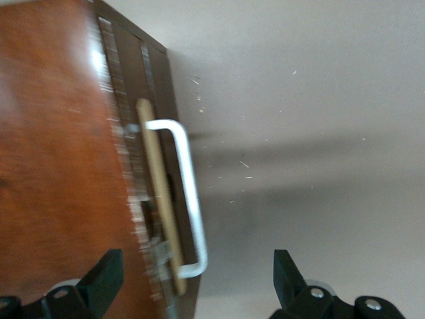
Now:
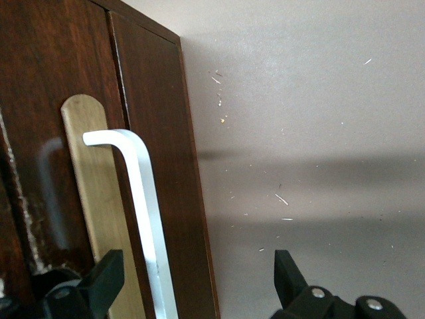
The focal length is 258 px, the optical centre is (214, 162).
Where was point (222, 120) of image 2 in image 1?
[201, 111]
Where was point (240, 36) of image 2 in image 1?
[213, 51]
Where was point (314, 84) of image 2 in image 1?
[263, 86]
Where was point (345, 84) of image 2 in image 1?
[282, 86]
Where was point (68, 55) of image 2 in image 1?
[133, 74]
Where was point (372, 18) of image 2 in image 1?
[296, 46]
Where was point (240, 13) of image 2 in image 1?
[212, 35]
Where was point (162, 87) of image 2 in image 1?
[163, 88]
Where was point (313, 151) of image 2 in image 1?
[264, 130]
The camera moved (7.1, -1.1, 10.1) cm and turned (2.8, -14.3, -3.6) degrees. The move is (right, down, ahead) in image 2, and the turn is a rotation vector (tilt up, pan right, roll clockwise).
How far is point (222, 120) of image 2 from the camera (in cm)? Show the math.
Same point in image 1: (201, 111)
Lens distortion: small
With the camera's turn undone = (201, 111) rotated by (-2.8, 14.3, 3.6) degrees = (269, 124)
Parallax in x = 269 - 222 = 47 px
Pixels from centre = 269 - 214 = 55 px
Depth = (focal length · move right - pixels from centre · move ahead) / parallax = (258 · 7.1 - 55 · 10.1) / 47 = (1831.8 - 555.5) / 47 = 1276.3 / 47 = 27.2 cm
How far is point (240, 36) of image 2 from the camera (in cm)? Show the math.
Same point in image 1: (213, 51)
Lens distortion: small
With the camera's turn undone = (213, 51) rotated by (-2.8, 14.3, 3.6) degrees = (285, 64)
Parallax in x = 285 - 240 = 45 px
Pixels from centre = 285 - 214 = 71 px
Depth = (focal length · move right - pixels from centre · move ahead) / parallax = (258 · 7.1 - 71 · 10.1) / 45 = (1831.8 - 717.1) / 45 = 1114.7 / 45 = 24.8 cm
